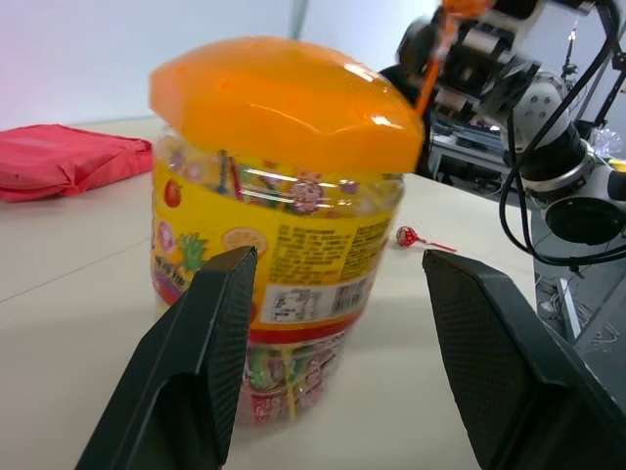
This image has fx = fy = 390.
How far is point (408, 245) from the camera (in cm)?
49.1
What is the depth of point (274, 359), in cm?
19.4
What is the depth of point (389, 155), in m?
0.163
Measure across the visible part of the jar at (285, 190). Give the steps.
Actual size ≈ 21.1 cm
Endpoints: (285, 39), (287, 420)
Apparent size = √((287 - 285)² + (420 - 39)²) = 381 px
